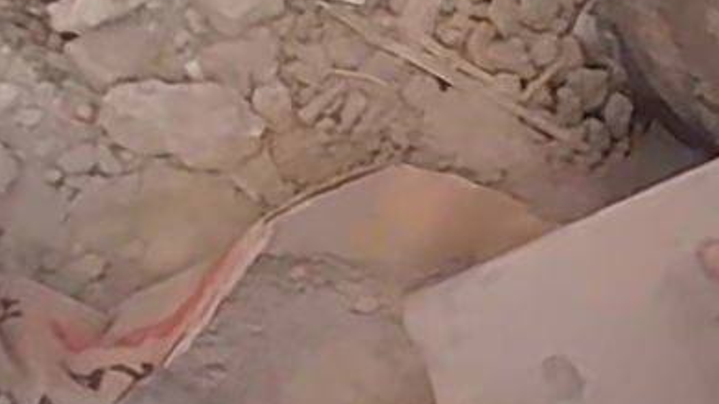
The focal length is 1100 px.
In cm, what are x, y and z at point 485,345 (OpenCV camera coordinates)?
(6.5, 7.3, 55.9)

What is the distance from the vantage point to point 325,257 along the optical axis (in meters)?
0.635

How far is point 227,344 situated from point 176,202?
10.2 centimetres

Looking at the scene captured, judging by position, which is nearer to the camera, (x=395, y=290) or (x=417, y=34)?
(x=395, y=290)

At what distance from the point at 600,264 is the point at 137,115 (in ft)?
0.941

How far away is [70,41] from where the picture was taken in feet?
2.255

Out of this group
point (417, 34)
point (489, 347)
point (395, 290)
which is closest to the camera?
point (489, 347)

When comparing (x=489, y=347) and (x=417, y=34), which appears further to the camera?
(x=417, y=34)

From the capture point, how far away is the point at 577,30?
2.295 feet

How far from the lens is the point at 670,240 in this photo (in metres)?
0.492

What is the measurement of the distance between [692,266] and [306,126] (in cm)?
27.9

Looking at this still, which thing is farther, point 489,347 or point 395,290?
point 395,290

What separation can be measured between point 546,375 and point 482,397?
3.9cm

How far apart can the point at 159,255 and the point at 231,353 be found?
0.087 metres

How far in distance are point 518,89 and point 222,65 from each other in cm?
18.5

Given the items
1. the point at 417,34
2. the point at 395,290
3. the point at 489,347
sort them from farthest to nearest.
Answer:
the point at 417,34 → the point at 395,290 → the point at 489,347

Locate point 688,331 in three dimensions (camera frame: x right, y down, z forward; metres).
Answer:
(0.154, 0.061, 0.505)

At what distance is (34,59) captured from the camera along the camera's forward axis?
686 millimetres

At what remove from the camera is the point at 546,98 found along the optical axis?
69.3 cm

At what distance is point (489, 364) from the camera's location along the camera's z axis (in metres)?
0.561

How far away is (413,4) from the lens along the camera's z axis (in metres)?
0.705

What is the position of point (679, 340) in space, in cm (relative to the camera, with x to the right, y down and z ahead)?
(15.1, 6.6, 50.9)

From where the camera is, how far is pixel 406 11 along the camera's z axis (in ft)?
2.310
